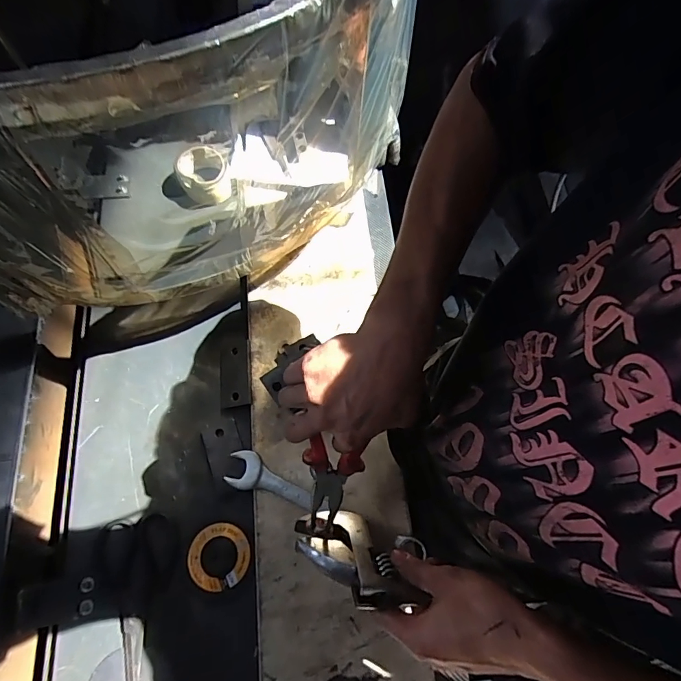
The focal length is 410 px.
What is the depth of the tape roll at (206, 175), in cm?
72.9
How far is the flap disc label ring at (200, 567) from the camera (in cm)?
56.0
